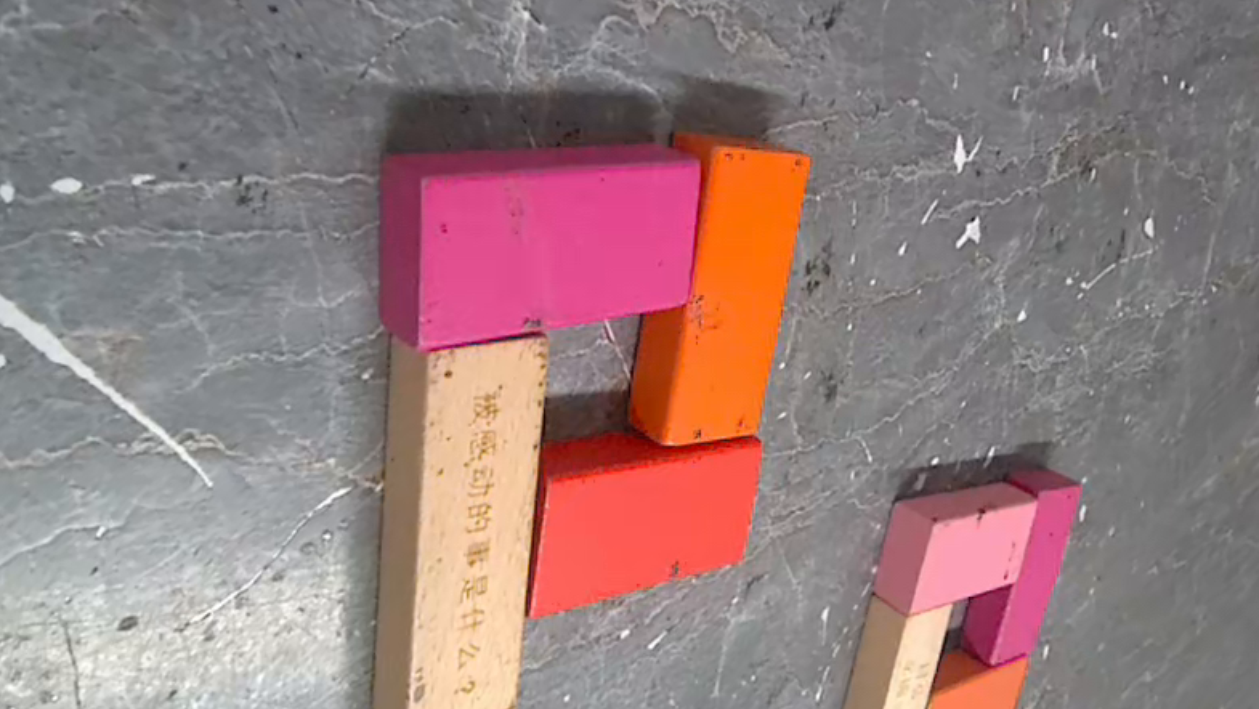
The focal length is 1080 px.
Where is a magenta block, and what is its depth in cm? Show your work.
Pixel: (525, 241)
Endpoints: (536, 151), (544, 328)
Apparent size = sqrt((544 - 536)**2 + (328 - 151)**2) = 177 px
Physical size ~ 3.0 cm
Depth = focal length * physical size / apparent size = 1080 * 3.0 / 177 = 18.3 cm
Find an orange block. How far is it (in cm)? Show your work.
Pixel: (706, 348)
Endpoints: (690, 443), (744, 142)
Apparent size = sqrt((744 - 690)**2 + (443 - 142)**2) = 306 px
Physical size ~ 6.0 cm
Depth = focal length * physical size / apparent size = 1080 * 6.0 / 306 = 21.2 cm
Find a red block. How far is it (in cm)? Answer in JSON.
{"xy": [642, 509], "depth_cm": 22.6}
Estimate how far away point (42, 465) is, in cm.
15.9
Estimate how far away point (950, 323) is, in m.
0.313
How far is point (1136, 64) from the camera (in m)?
0.341
